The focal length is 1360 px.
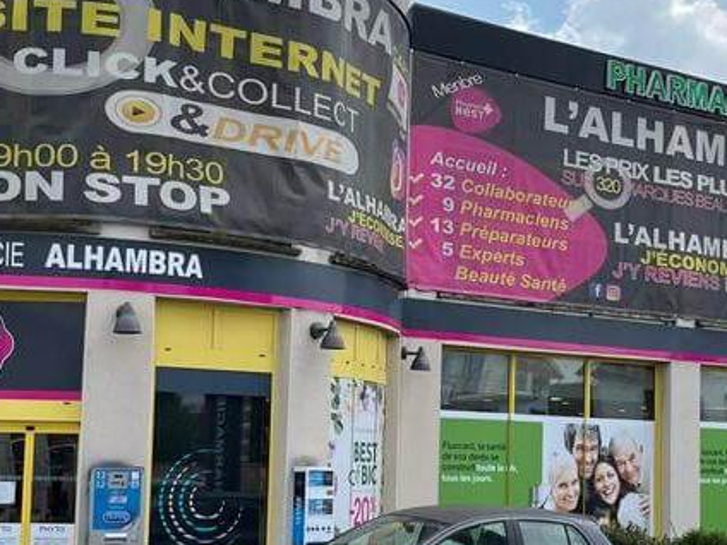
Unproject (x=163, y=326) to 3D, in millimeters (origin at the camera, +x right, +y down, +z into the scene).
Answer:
(-2231, 614, 15455)

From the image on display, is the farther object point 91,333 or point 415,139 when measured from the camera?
point 415,139

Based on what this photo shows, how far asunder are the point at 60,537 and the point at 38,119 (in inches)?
179

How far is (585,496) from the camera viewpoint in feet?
68.6

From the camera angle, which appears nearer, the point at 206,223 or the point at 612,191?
the point at 206,223

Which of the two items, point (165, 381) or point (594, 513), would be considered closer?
point (165, 381)

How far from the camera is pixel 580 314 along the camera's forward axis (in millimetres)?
21160

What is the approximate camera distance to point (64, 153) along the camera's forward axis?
15.1m

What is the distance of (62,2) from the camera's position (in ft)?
50.3

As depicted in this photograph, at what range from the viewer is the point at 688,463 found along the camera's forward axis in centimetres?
2181

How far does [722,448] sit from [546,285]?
4.66 m

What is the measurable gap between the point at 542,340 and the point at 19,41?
909 centimetres

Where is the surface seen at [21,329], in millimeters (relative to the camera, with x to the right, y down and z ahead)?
(-3727, 639, 15172)

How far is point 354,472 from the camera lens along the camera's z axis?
1734 cm

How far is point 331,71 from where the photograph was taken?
16.6 m

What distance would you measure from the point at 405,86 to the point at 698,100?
22.3ft

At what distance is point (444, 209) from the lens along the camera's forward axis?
65.6ft

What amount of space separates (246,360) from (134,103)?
3.15 meters

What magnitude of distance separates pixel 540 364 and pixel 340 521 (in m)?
5.41

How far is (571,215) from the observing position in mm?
21315

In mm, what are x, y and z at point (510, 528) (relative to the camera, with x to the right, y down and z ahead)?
(1427, 2497, 13066)
